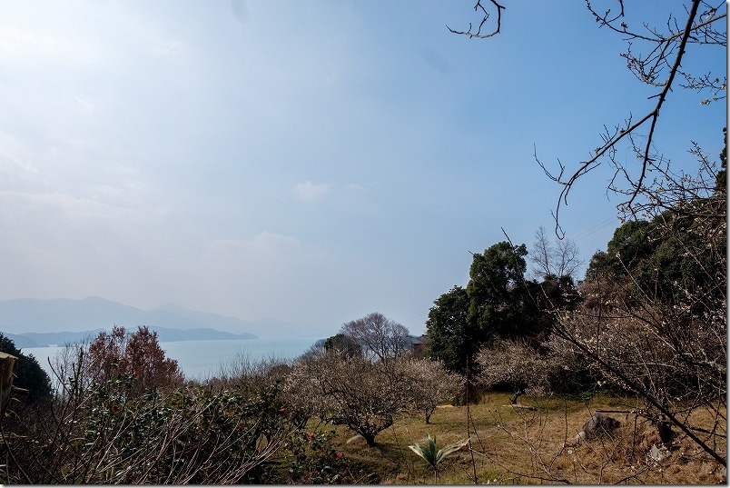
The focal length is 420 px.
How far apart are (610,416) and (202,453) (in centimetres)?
603

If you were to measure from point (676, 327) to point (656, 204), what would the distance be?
0.44 m

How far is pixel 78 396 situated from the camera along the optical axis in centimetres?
121

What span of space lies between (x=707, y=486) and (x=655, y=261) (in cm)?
858

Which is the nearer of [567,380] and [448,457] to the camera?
[448,457]

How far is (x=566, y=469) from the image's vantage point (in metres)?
3.91

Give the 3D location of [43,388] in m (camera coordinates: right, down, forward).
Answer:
(-6.88, 3.09, 8.89)

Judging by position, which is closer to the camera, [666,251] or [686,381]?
[686,381]

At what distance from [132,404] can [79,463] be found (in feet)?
5.57

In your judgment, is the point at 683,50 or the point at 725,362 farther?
the point at 725,362

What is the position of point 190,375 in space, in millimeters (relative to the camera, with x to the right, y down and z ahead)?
(-5053, 3806, 12023)

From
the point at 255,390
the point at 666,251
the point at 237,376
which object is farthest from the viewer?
the point at 237,376

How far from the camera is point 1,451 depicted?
1.80m

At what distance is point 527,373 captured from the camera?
11016 mm

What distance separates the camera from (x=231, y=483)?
2242mm

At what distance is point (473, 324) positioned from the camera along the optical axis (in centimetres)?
1405

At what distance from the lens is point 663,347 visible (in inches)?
79.4

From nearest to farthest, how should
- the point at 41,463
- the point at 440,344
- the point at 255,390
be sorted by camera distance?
the point at 41,463, the point at 255,390, the point at 440,344

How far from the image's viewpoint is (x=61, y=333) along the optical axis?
12312mm

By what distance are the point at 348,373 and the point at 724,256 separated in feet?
23.0

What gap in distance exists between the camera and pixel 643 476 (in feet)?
9.90

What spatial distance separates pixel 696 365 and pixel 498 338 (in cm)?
1254

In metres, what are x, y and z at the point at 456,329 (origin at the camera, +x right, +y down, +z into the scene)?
(3.17, 2.97, 14.45)
